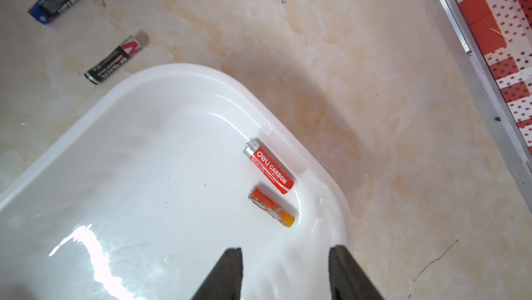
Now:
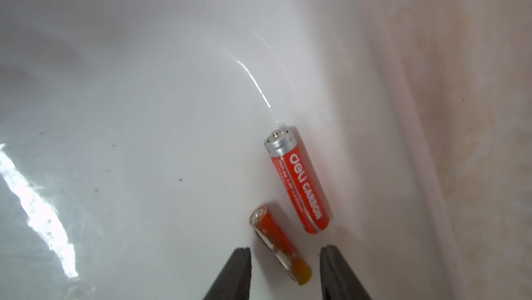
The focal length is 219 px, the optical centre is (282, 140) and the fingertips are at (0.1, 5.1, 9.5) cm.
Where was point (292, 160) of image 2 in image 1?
[259, 155]
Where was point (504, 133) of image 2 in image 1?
[418, 106]
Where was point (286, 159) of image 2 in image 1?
[255, 156]
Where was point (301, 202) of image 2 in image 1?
[272, 177]
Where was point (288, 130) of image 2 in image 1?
[253, 140]
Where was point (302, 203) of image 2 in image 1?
[272, 177]
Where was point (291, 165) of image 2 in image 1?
[259, 158]
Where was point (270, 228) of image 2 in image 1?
[260, 197]
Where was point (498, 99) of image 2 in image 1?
[404, 86]
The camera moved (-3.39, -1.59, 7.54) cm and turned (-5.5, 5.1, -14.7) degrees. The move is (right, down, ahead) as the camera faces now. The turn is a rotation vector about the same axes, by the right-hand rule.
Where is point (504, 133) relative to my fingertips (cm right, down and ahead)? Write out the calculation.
In image 1: (418, 106)
Lens distortion: small
Corrected for the turn = (418, 106) rotated by (5.5, -5.1, 14.7) degrees = (400, 119)
Shift in x = 400 - 504 = -104 px
Pixels from centre = 400 - 282 = 118 px
Depth = (focal length × move right - pixels from centre × move ahead) / shift = (219 × (-3.39) - 118 × 7.54) / (-104) = (-742.41 - 889.72) / (-104) = -1632.13 / (-104) = 15.7 cm
Right of the camera = (x - centre x) × depth / focal length = (504 - 282) × 15.7 / 219 = 15.9 cm
Down from the camera = (y - centre y) × depth / focal length = (133 - 140) × 15.7 / 219 = -0.5 cm
Offset = (right, down, depth) - fingertips = (15.9, -0.5, 15.7) - (0.1, 5.1, 9.5) = (15.8, -5.6, 6.2) cm
Is that point where the fingertips would close? no
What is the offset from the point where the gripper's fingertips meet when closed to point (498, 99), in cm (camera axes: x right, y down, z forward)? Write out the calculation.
In image 1: (404, 86)
Lens distortion: small
Corrected for the turn = (404, 86) rotated by (5.5, -5.1, 14.7) degrees = (394, 96)
Shift in x = 394 - 498 = -104 px
Pixels from centre = 394 - 282 = 112 px
Depth = (focal length × move right - pixels from centre × move ahead) / shift = (219 × (-3.39) - 112 × 7.54) / (-104) = (-742.41 - 844.48) / (-104) = -1586.89 / (-104) = 15.3 cm
Right of the camera ≈ 15.1 cm
Down from the camera ≈ -2.6 cm
Offset = (right, down, depth) - fingertips = (15.1, -2.6, 15.3) - (0.1, 5.1, 9.5) = (15.0, -7.7, 5.8) cm
Is that point where the fingertips would close? no
